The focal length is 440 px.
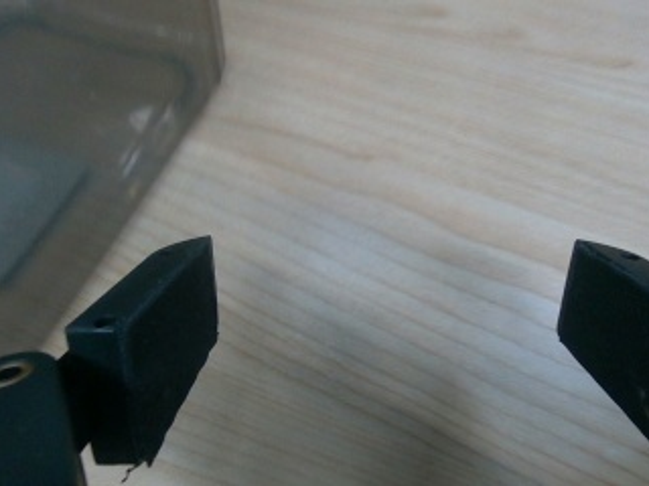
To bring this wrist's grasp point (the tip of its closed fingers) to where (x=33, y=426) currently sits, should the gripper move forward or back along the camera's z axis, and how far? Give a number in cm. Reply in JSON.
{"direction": "back", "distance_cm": 6.1}

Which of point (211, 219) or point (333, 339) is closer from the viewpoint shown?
point (333, 339)

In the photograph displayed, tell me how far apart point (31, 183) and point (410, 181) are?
136mm

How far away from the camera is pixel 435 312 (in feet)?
0.444

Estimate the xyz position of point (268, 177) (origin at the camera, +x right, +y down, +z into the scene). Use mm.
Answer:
(-20, -24, 161)

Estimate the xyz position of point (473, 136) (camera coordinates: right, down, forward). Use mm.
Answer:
(58, -41, 168)

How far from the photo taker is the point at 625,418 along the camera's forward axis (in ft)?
0.393

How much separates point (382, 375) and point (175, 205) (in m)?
0.091

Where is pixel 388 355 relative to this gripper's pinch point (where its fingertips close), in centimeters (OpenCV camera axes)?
(0.5, 2.7, 1.8)

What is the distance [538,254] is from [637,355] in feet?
0.259

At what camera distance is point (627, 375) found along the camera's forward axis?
2.80 inches

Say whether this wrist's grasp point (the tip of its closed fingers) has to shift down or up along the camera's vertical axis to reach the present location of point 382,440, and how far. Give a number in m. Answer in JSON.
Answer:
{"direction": "down", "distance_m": 0.047}

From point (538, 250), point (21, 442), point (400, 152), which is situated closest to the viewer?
point (21, 442)

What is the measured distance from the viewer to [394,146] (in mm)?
166

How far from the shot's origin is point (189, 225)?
5.97 inches

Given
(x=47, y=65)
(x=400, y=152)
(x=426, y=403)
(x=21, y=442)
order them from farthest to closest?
(x=47, y=65) > (x=400, y=152) > (x=426, y=403) > (x=21, y=442)

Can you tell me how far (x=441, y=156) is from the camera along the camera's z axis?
0.536ft

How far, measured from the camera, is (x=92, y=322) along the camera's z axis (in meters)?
0.062

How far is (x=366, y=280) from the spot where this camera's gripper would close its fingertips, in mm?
30

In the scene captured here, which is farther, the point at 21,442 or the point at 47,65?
the point at 47,65

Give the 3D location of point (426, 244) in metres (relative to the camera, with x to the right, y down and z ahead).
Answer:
(0.034, 0.000, 0.146)

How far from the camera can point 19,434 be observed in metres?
0.050

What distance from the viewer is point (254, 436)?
0.395 feet

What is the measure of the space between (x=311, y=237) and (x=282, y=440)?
6.3 centimetres

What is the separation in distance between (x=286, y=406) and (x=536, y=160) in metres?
0.124

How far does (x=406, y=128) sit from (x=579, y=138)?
0.067 m
